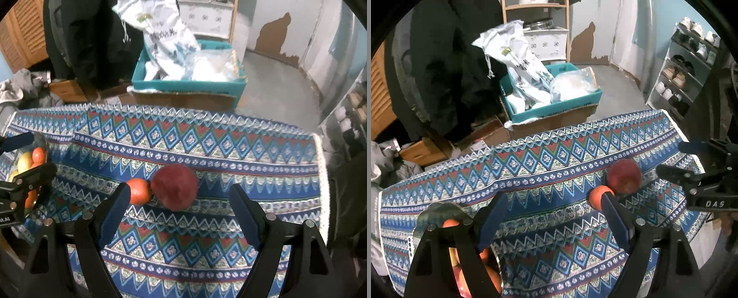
viewer distance to the small orange fruit at (x=139, y=191): 21.7 centimetres
the spot at pixel (x=274, y=142) z distance from camera: 28.3 centimetres
the dark red apple at (x=175, y=186) distance from viewpoint: 20.2 centimetres
closest to lens, the spot at pixel (x=93, y=42) or the spot at pixel (x=263, y=244): the spot at pixel (x=263, y=244)
more remote of the spot at pixel (x=144, y=229) and the spot at pixel (x=288, y=86): the spot at pixel (x=288, y=86)
farther target (the spot at pixel (x=230, y=183), the spot at pixel (x=53, y=123)): the spot at pixel (x=53, y=123)
the small orange fruit at (x=139, y=191)–the dark red apple at (x=175, y=186) distance: 6.1 centimetres
